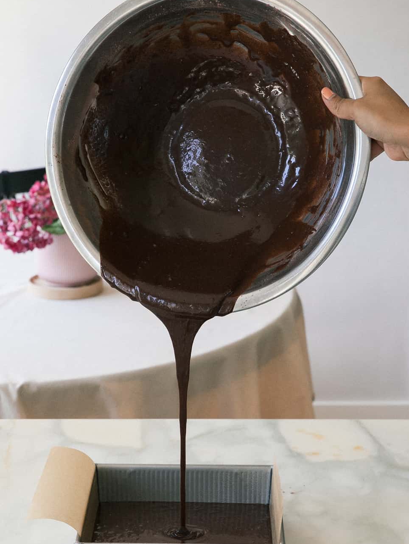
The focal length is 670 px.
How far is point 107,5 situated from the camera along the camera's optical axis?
9.15 feet

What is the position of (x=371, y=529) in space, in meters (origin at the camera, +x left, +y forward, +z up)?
(-0.20, 0.80, -0.31)

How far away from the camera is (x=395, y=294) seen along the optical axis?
2.99m

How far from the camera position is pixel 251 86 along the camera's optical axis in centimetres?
86

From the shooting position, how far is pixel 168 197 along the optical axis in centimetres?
87

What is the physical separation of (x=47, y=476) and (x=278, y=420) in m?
0.45

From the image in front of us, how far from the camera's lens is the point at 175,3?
2.51ft

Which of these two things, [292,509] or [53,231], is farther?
[53,231]

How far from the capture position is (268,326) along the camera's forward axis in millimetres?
1610

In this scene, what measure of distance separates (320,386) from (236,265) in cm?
236

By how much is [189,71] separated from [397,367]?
8.17 feet

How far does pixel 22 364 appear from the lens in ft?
4.67

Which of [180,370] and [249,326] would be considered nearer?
[180,370]

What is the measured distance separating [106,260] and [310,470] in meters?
0.41

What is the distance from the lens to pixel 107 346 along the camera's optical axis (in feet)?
4.94

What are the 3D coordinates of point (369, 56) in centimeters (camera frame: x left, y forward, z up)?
(-67, 278, 87)

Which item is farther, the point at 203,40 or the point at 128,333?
the point at 128,333

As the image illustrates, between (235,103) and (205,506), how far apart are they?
0.50m

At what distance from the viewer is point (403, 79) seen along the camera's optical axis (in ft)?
9.14

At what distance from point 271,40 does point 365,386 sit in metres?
2.51

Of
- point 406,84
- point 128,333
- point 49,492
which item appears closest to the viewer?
point 49,492

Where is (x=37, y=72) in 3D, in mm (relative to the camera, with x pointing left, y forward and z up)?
(704, 2866, 844)

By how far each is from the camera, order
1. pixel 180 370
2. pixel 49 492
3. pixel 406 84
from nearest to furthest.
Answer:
pixel 49 492 → pixel 180 370 → pixel 406 84
